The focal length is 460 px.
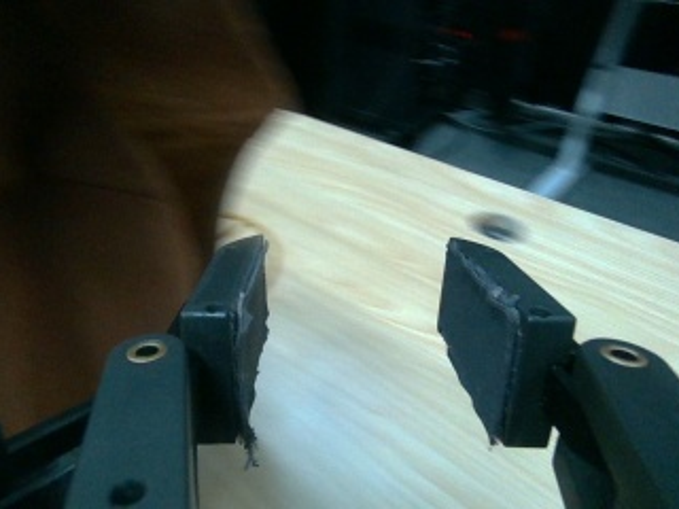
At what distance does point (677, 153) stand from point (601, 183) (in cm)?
40.0

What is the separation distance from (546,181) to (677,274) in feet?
4.290

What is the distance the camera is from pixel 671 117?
1.491 meters

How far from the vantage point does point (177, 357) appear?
0.064 meters

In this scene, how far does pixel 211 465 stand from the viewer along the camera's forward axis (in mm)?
295

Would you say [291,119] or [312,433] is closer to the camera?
[312,433]

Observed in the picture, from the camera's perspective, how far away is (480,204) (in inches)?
20.94

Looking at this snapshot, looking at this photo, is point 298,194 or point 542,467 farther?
point 298,194

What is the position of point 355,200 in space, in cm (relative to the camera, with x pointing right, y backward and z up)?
(1.7, -53.7, 6.3)

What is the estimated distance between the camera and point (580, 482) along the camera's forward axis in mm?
67

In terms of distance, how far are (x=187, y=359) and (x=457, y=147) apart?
1.949 meters

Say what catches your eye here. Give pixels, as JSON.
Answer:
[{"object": "blurred hat", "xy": [20, 213]}]

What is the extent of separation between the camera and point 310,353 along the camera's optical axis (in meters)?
0.368

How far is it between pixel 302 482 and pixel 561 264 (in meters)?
0.318

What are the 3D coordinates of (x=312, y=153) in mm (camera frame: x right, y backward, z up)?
(-37, -622, 136)

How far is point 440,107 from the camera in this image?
1996mm

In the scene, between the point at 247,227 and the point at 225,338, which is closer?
the point at 225,338

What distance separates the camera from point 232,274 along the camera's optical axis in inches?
3.28
